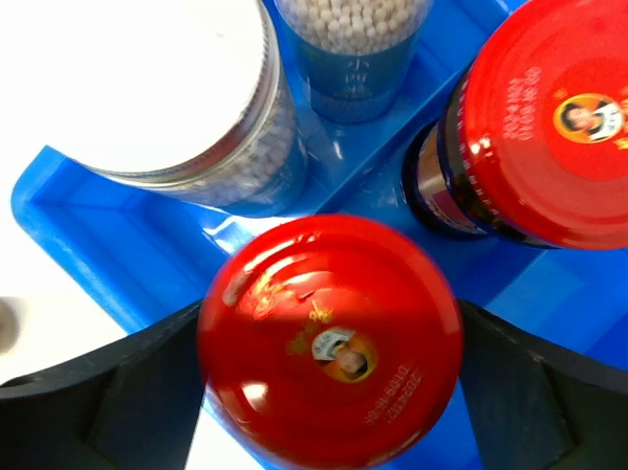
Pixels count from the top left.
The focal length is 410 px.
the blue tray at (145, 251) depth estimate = 20.7 cm.
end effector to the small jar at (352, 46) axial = 6.1 cm.
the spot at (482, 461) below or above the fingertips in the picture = Below.
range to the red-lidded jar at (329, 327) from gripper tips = 5.2 cm.
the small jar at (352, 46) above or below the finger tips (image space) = Above.
